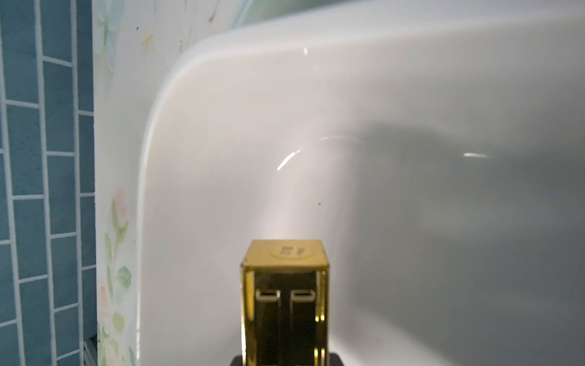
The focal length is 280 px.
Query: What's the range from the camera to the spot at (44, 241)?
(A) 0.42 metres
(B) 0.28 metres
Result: (A)
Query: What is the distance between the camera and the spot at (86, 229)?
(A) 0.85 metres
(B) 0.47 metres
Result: (B)
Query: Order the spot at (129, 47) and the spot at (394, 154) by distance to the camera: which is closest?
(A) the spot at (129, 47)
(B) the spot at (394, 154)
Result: (B)
